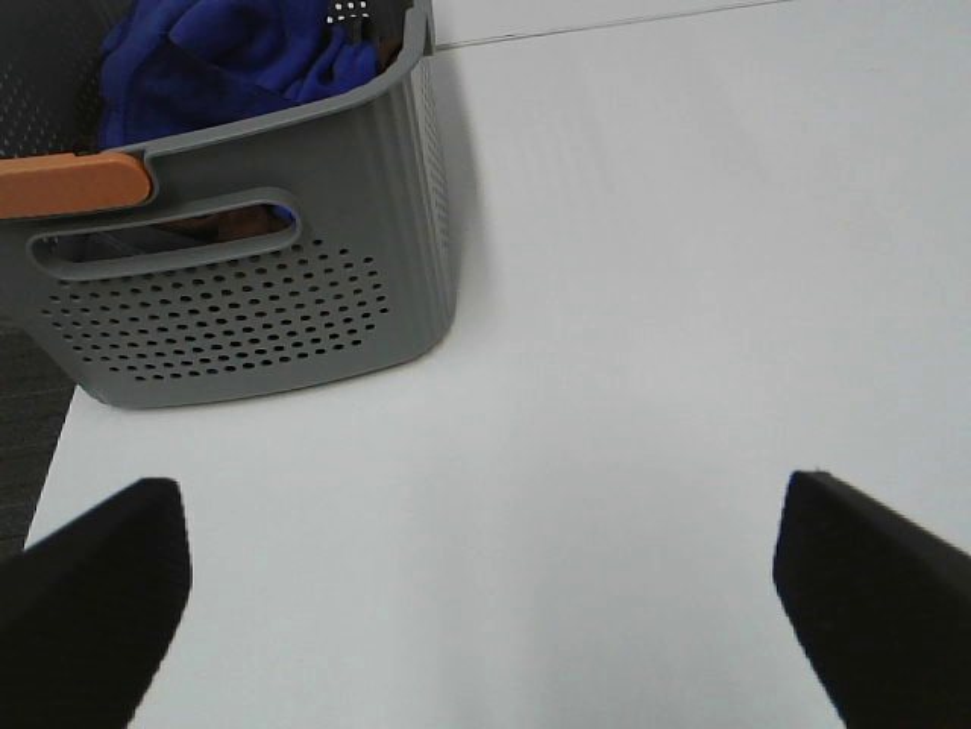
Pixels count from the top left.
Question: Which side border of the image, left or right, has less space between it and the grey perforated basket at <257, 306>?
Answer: left

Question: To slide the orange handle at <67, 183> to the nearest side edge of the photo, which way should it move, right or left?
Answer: left

